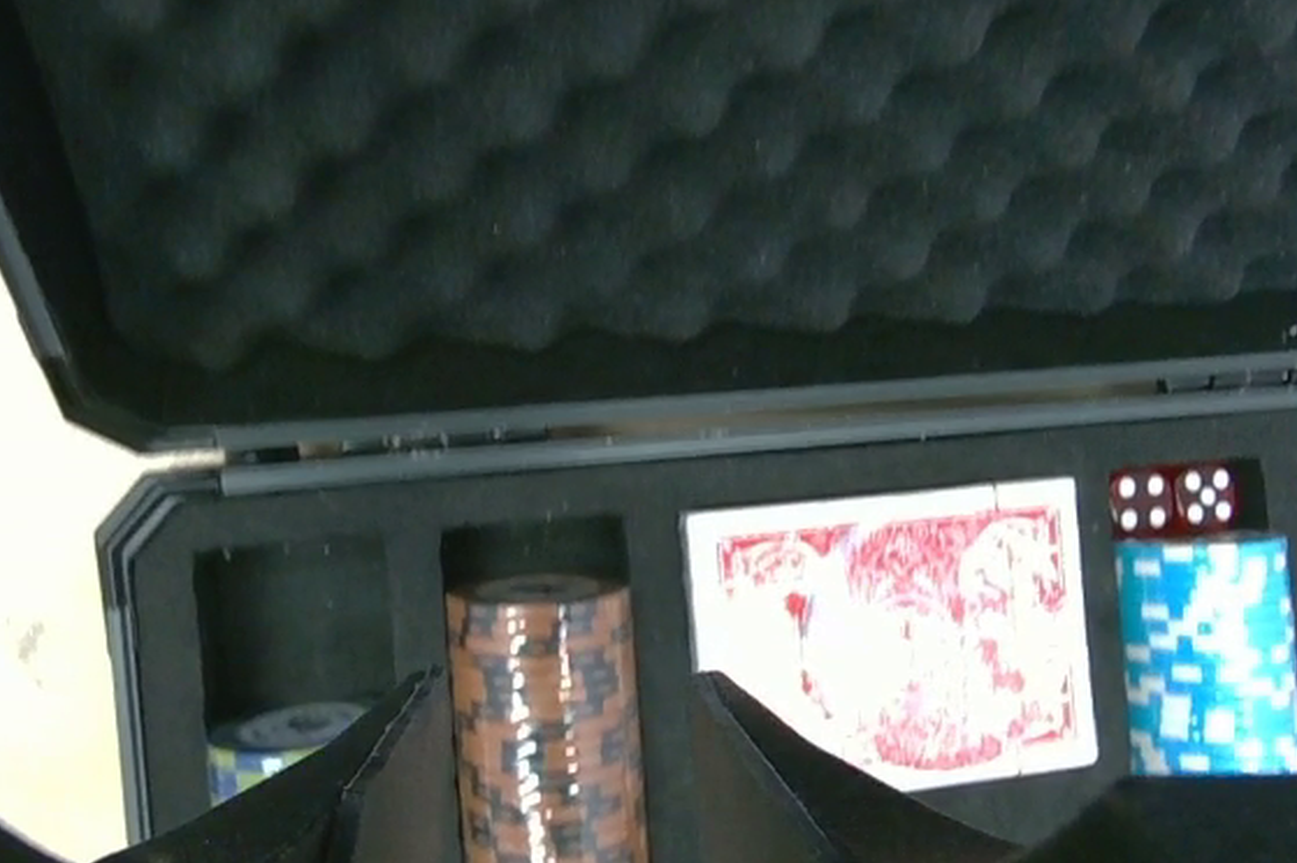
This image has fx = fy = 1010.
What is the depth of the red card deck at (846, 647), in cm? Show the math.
Real span: about 9.0 cm
Edge pixels: (694, 661), (1086, 625)
Apparent span = sqrt((1086 - 694)^2 + (661 - 625)^2) = 394 px
Depth = focal length * real span / apparent span = 1010 * 9.0 / 394 = 23.1 cm
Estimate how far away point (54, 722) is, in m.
0.253
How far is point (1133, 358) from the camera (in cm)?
23.1
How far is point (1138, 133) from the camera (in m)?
0.209
